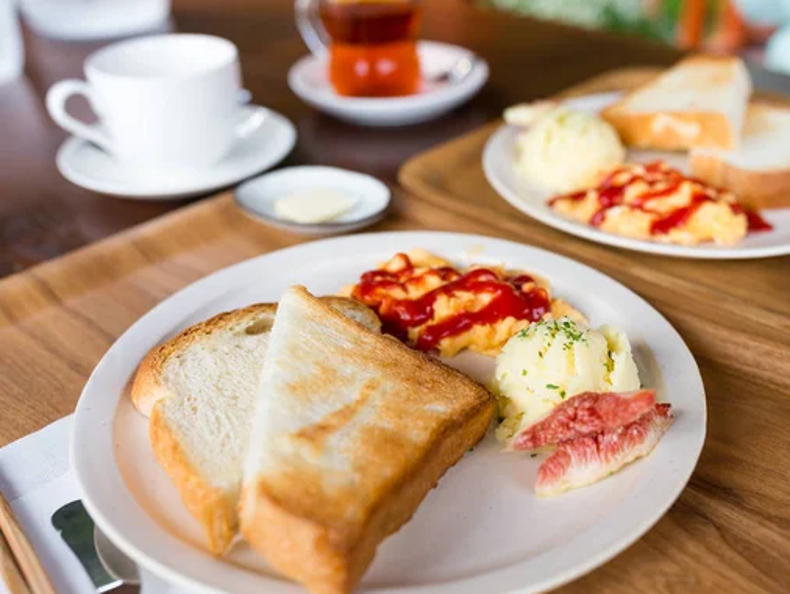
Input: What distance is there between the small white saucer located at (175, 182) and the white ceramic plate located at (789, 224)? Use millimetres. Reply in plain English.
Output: As the crow flies, the small white saucer located at (175, 182) to the white ceramic plate located at (789, 224) is 347 millimetres.
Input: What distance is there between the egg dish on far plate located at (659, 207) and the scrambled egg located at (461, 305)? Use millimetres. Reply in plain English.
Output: As the crow flies, the egg dish on far plate located at (659, 207) to the scrambled egg located at (461, 305) is 142 millimetres.
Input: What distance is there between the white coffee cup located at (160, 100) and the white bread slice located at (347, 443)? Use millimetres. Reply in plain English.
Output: As the crow flies, the white coffee cup located at (160, 100) to the white bread slice located at (347, 443) is 281 millimetres.
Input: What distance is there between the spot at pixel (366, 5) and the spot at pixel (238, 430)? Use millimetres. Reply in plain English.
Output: As the crow flies, the spot at pixel (366, 5) to the spot at pixel (238, 430) is 363 millimetres.
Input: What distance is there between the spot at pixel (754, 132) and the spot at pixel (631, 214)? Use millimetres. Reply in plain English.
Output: As the crow flies, the spot at pixel (754, 132) to the spot at pixel (631, 214) is 153 millimetres.
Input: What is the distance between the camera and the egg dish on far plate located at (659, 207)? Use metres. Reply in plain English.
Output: In camera coordinates, the egg dish on far plate located at (659, 207) has a depth of 0.614 metres.
